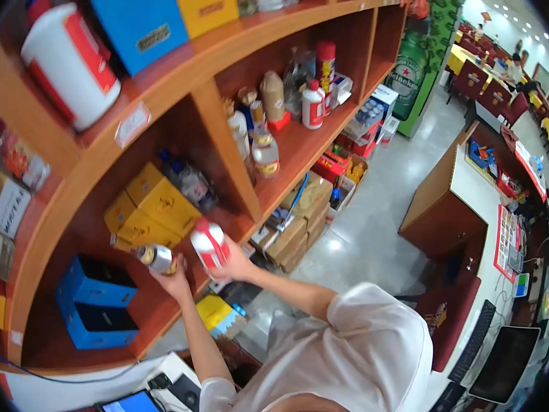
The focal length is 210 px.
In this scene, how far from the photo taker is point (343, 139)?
1554mm

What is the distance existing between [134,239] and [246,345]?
1.310 meters

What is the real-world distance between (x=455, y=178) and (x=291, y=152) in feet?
3.081

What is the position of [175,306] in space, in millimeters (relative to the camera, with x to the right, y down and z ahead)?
(-311, 317, 563)

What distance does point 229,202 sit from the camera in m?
0.642

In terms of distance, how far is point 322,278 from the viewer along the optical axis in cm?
152.4

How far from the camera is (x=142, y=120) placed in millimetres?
170

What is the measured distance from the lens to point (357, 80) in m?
0.681

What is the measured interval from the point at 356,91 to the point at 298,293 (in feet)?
2.492

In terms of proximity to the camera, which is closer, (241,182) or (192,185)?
(241,182)

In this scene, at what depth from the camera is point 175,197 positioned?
0.488 m

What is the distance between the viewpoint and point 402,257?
141.8 centimetres

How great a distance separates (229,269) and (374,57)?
1260 mm

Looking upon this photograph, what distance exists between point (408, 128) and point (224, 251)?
2.279 metres

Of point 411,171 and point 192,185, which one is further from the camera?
point 411,171

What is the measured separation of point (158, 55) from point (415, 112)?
7.461ft

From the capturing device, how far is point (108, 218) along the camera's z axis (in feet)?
1.313

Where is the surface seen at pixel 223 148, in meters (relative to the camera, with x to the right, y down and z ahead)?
(-0.076, -0.086, 0.302)

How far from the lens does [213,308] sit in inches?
48.81

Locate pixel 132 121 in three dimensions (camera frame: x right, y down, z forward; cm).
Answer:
(-13.9, -8.2, 16.1)
